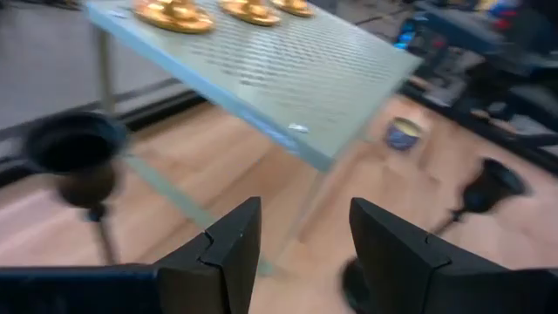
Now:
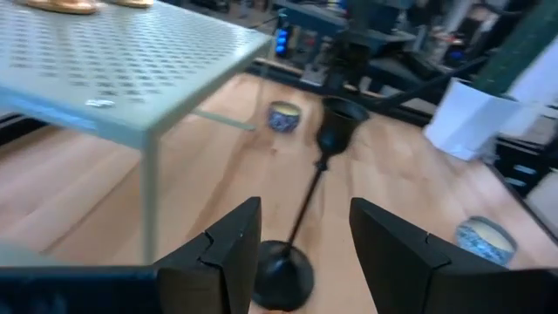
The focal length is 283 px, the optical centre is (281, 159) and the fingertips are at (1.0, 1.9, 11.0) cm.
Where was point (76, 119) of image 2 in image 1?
[281, 137]
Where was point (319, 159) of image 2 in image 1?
[456, 208]
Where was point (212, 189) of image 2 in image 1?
[325, 191]
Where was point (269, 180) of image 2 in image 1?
[378, 196]
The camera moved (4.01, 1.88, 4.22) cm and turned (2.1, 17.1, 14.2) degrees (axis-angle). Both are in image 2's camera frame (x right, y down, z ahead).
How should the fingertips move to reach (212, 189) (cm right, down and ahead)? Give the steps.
Same point in image 1: (325, 191)
Lens distortion: small
With the camera's turn undone = (325, 191) rotated by (-2.1, -17.1, -14.2) degrees = (249, 200)
Shift in x = 249 - 212 = 37 px
Pixels from centre = 249 - 281 = -32 px
Depth = (focal length * move right - pixels from centre * move ahead) / shift = (283 * 4.01 - (-32) * 4.22) / 37 = (1134.83 - (-135.04)) / 37 = 1269.87 / 37 = 34.3 cm
Right of the camera = (x - centre x) * depth / focal length = (212 - 281) * 34.3 / 283 = -8.4 cm
Down from the camera = (y - centre y) * depth / focal length = (189 - 159) * 34.3 / 283 = 3.6 cm
Offset = (right, down, depth) - fingertips = (-8.4, 3.6, 34.3) - (1.0, 1.9, 11.0) = (-9.4, 1.7, 23.3) cm
Would closing now pinch that exact spot? no
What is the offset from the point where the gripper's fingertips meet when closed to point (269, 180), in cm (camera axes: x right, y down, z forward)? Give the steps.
Same point in image 1: (378, 196)
Lens distortion: small
With the camera's turn undone = (378, 196) rotated by (-2.1, -17.1, -14.2) degrees = (298, 191)
Shift in x = 298 - 269 = 29 px
Pixels from centre = 298 - 281 = 17 px
Depth = (focal length * move right - pixels from centre * move ahead) / shift = (283 * 4.01 - 17 * 4.22) / 29 = (1134.83 - 71.74) / 29 = 1063.09 / 29 = 36.7 cm
Right of the camera = (x - centre x) * depth / focal length = (269 - 281) * 36.7 / 283 = -1.6 cm
Down from the camera = (y - centre y) * depth / focal length = (180 - 159) * 36.7 / 283 = 2.7 cm
Offset = (right, down, depth) - fingertips = (-1.6, 2.7, 36.7) - (1.0, 1.9, 11.0) = (-2.6, 0.8, 25.7) cm
Would closing now pinch that exact spot? no
